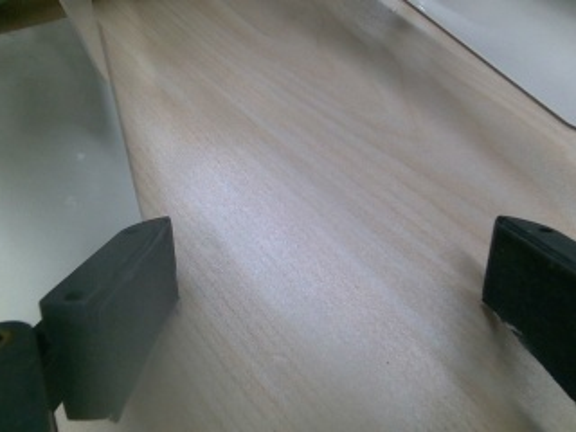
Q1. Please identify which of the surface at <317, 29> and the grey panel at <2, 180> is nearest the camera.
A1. The grey panel at <2, 180>.

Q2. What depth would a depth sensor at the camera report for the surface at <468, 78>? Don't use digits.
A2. Fourteen centimetres.

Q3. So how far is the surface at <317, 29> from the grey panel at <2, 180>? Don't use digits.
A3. Twelve centimetres.

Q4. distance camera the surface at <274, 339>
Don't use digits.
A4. Ten centimetres.

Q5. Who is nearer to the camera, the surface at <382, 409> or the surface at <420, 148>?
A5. The surface at <382, 409>.

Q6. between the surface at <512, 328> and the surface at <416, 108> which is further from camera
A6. The surface at <416, 108>.

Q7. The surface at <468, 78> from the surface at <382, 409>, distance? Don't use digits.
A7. Eleven centimetres.

